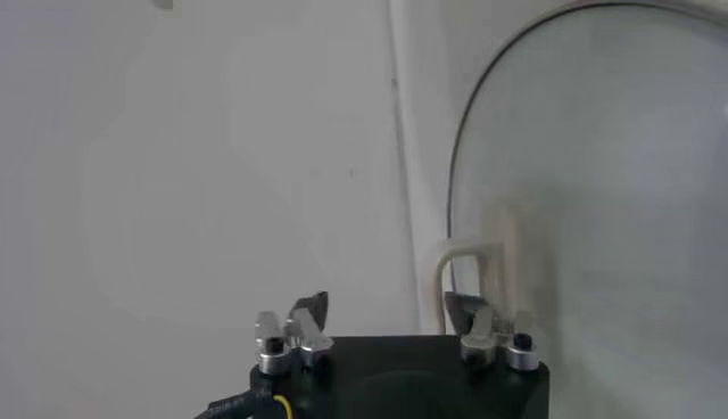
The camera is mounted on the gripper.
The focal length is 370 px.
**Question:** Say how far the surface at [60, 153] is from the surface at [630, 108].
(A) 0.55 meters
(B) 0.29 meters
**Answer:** A

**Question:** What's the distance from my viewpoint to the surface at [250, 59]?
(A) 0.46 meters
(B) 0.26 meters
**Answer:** A

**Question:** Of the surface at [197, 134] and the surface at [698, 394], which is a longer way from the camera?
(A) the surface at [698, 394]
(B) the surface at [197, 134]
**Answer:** B

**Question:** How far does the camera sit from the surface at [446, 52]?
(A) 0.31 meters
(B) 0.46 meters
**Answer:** A

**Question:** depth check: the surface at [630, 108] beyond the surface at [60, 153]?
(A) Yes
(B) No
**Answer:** B

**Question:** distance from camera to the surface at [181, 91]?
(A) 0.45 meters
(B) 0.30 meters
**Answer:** A

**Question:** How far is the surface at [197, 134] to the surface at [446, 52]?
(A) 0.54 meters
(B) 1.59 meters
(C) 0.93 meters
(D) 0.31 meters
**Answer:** D

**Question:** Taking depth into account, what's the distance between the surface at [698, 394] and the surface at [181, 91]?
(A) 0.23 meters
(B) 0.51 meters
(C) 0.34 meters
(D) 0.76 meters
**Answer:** B

